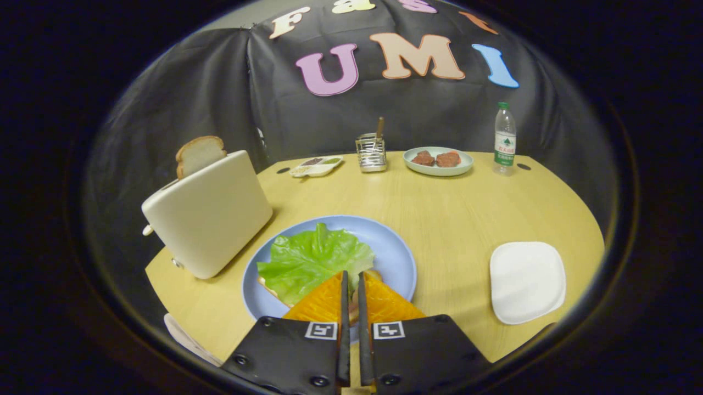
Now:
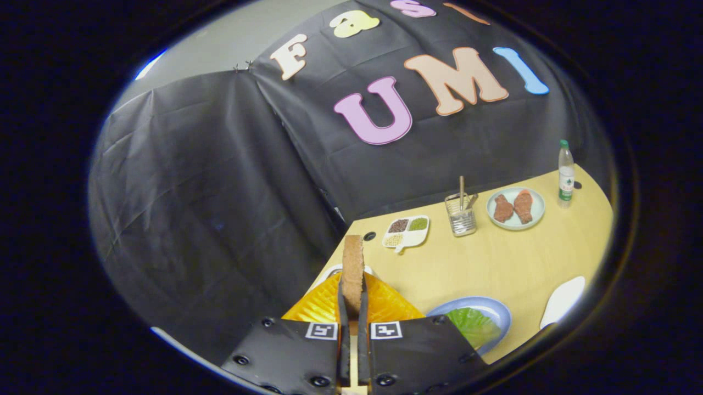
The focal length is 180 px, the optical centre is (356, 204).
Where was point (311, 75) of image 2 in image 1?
[292, 36]
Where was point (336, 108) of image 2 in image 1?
[297, 63]
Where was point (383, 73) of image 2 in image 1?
[349, 40]
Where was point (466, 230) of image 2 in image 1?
[374, 166]
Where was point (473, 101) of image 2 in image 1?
[423, 73]
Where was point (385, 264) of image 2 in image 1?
[281, 188]
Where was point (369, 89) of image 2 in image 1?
[331, 50]
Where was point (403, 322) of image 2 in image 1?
on the gripper
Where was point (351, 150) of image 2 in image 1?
[296, 97]
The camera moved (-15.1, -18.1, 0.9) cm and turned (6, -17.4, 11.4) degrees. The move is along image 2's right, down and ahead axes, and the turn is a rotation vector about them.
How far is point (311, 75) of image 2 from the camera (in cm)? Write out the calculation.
Same point in image 1: (292, 36)
Lens distortion: too large to triangulate
Estimated depth: about 67.2 cm
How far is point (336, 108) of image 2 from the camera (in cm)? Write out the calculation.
Same point in image 1: (297, 63)
Lens distortion: too large to triangulate
Estimated depth: about 75.3 cm
